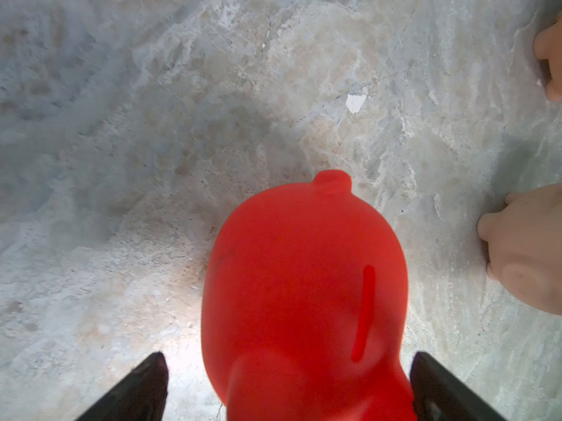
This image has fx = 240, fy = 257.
Query: For alignment with the red piggy bank located at 304,312, how should the TCP move across and up or down in its own frame?
A: 0.6 centimeters right, 2.0 centimeters down
B: 0.6 centimeters right, 2.0 centimeters up
Result: B
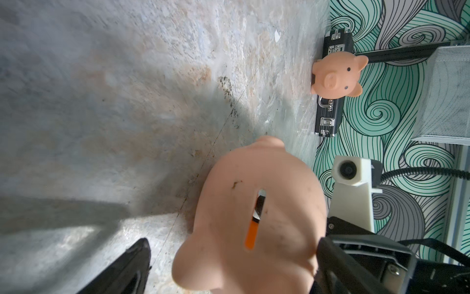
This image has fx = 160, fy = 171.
Query: For alignment with the pink pig located at 336,70, how should the TCP move across and up or down in its own frame?
A: 24.5 centimeters right, 7.0 centimeters down
B: 24.5 centimeters left, 7.0 centimeters down
C: 24.5 centimeters left, 7.0 centimeters up
D: 24.5 centimeters right, 7.0 centimeters up
Result: D
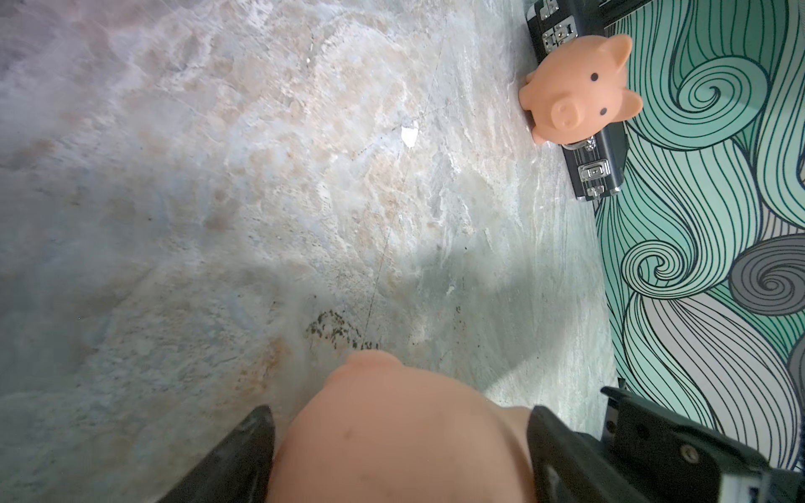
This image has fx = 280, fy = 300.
Query: For alignment with the peach-pink piggy bank located at 577,97, how should the TCP move across and up or down in its own frame?
A: 20.2 centimeters left, 9.5 centimeters down
B: 20.2 centimeters right, 9.5 centimeters up
C: 20.2 centimeters left, 9.5 centimeters up
D: 20.2 centimeters right, 9.5 centimeters down
Result: B
